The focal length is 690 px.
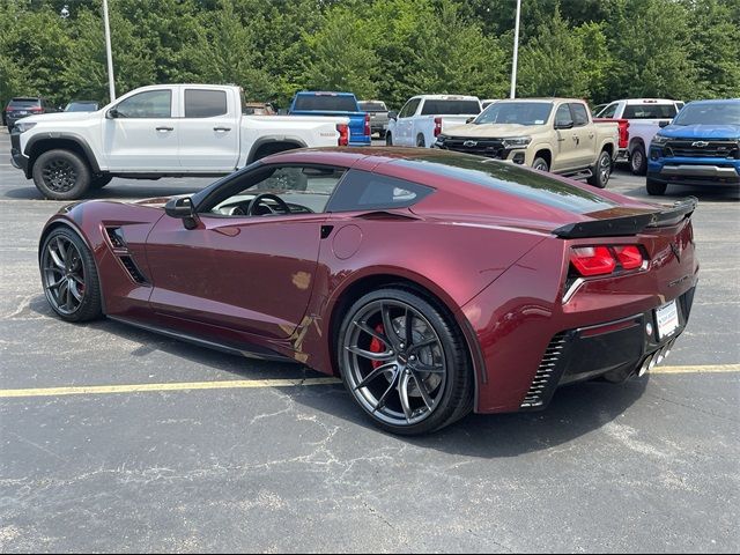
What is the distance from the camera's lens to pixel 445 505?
2803 mm

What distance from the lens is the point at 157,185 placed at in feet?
46.5

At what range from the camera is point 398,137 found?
1856cm

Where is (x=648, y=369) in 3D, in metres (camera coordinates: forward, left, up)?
(3.48, -1.40, -0.46)

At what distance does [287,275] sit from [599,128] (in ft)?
40.0

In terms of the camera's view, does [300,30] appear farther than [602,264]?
Yes

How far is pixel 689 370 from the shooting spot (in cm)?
436

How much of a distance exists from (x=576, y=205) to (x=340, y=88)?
36210 mm

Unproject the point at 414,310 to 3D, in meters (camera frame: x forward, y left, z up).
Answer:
(3.27, -0.21, -0.16)

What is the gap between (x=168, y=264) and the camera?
441 cm

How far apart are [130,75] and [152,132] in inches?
1420

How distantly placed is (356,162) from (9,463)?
2.28 m

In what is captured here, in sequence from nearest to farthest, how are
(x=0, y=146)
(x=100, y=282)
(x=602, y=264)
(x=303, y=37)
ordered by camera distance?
(x=602, y=264)
(x=100, y=282)
(x=0, y=146)
(x=303, y=37)

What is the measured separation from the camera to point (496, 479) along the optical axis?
119 inches

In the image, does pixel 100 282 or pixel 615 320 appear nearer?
pixel 615 320

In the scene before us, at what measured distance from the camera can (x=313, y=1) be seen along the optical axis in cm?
4916

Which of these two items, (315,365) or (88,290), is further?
(88,290)

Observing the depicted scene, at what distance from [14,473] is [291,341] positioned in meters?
1.48

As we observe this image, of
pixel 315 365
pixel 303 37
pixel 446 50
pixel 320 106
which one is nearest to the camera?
pixel 315 365

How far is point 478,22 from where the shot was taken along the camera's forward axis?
45.5m

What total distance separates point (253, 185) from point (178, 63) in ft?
148

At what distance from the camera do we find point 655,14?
3584 centimetres

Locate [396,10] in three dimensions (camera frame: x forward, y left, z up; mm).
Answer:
(45625, -1720, 17623)
